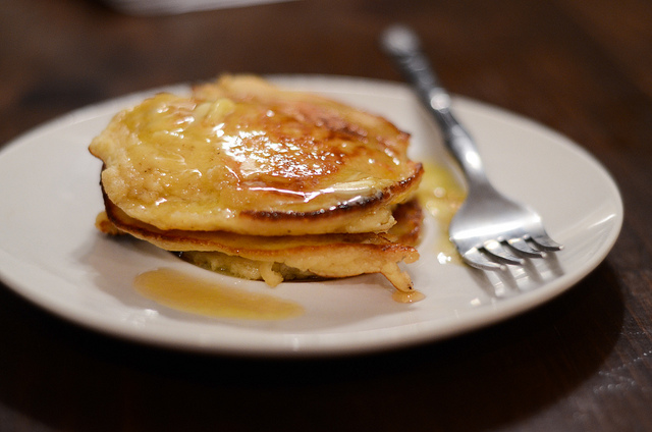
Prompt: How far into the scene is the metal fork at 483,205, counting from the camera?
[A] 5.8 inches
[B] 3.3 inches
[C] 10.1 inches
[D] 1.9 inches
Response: [C] 10.1 inches

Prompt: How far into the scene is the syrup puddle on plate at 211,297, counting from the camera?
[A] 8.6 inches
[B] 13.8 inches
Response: [A] 8.6 inches

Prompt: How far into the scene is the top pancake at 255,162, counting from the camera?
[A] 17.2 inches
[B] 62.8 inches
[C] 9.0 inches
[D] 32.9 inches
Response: [C] 9.0 inches

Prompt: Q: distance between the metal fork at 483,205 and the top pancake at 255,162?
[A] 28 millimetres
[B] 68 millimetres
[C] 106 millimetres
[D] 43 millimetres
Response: [B] 68 millimetres

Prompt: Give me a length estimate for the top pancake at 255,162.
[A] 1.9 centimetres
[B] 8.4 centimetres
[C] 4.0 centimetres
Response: [B] 8.4 centimetres

